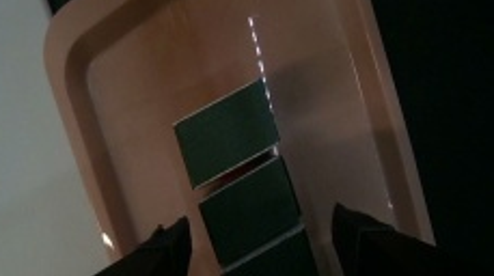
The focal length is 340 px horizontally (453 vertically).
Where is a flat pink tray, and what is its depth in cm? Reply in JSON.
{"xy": [333, 46], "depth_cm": 17.7}
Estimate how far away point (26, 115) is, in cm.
16.8
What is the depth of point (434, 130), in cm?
18.6
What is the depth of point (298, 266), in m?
0.135
